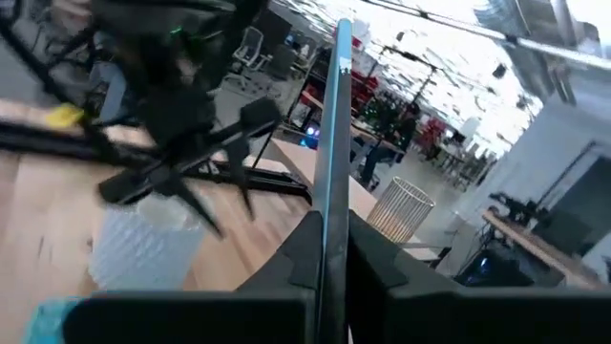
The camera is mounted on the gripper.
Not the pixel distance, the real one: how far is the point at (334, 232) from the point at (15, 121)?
72.3cm

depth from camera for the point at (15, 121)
55.7cm

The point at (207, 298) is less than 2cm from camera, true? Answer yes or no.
No

